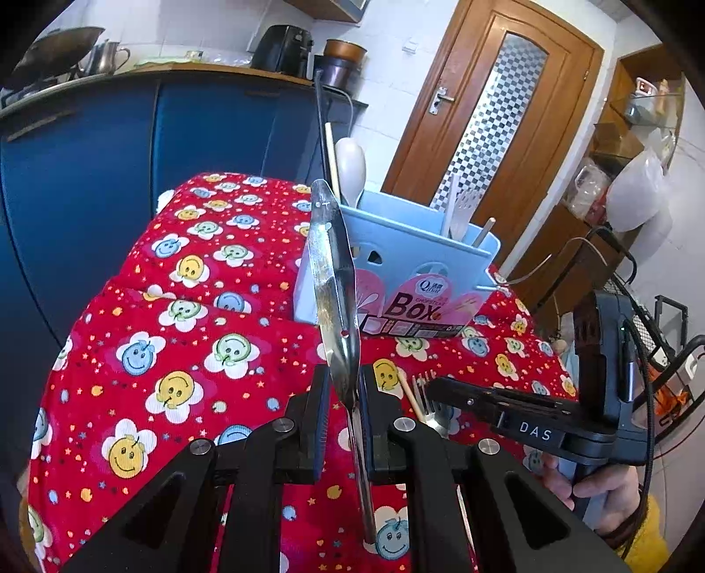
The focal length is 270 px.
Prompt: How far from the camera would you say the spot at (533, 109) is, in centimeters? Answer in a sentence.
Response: The distance between the lens and the spot at (533, 109) is 91.2 centimeters.

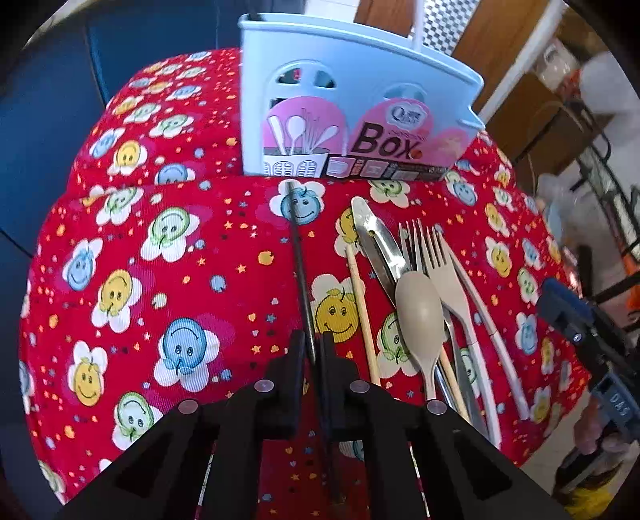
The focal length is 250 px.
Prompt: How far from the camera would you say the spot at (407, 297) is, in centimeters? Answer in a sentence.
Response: The distance between the lens and the spot at (407, 297) is 13.5 centimeters.

